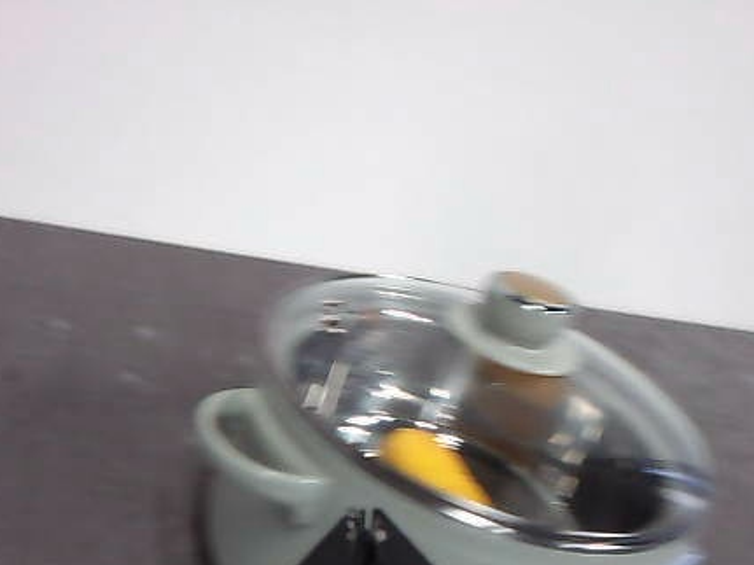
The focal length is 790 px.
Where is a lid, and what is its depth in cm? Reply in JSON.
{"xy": [520, 457], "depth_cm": 47.9}
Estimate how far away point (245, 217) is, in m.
0.836
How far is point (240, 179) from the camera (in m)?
0.812
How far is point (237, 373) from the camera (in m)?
0.620
